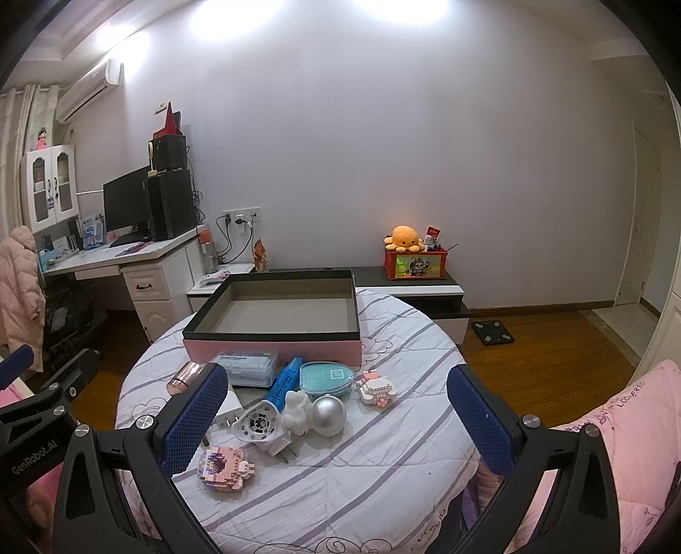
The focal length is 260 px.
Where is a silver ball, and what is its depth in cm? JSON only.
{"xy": [330, 414], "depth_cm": 26.2}
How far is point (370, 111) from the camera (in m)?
1.207
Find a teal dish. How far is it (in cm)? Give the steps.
Pixel: (320, 377)
Edges: (299, 381), (353, 381)
Size in pixels = 353 − 299 = 54 px
Real size ≈ 6.7 cm
Distance = focal length × real size / size in pixels = 260 × 6.7 / 54 = 32.3 cm
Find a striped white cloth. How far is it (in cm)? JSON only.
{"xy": [374, 487], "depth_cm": 20.3}
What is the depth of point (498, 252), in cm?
153.4
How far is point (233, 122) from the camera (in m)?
1.219
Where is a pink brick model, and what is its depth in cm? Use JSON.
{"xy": [223, 468], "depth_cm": 20.8}
